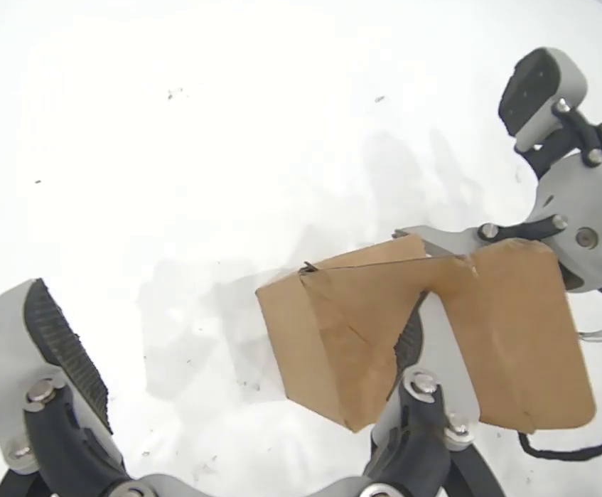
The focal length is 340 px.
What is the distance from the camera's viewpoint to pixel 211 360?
221 mm

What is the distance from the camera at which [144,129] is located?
0.777ft

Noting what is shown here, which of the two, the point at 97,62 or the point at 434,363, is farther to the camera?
the point at 97,62

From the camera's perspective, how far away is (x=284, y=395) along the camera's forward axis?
235mm

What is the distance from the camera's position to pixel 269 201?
0.26m

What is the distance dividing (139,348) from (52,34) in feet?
0.75

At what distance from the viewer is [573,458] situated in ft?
1.05

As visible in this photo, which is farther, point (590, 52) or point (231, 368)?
point (590, 52)

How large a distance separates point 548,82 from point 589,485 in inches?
14.60

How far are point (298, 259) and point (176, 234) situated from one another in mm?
91

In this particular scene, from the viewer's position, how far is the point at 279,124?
0.28 metres

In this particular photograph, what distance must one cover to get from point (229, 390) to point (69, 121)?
0.707 feet

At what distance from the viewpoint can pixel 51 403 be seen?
0.07m

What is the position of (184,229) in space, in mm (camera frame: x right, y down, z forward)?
(-81, -14, 233)

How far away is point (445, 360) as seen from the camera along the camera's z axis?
0.10m

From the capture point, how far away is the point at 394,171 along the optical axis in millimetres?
309

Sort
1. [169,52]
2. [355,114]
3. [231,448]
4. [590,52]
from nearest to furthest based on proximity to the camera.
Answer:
[231,448] < [169,52] < [355,114] < [590,52]

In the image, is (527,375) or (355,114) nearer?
(527,375)

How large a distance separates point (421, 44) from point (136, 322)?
1.166 feet

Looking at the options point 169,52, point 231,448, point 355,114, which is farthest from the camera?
point 355,114

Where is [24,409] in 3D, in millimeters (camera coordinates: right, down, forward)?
(-62, 36, 64)

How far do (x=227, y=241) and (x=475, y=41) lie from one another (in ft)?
1.10

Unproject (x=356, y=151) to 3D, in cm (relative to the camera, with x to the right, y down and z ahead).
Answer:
(4.5, -8.0, 29.9)
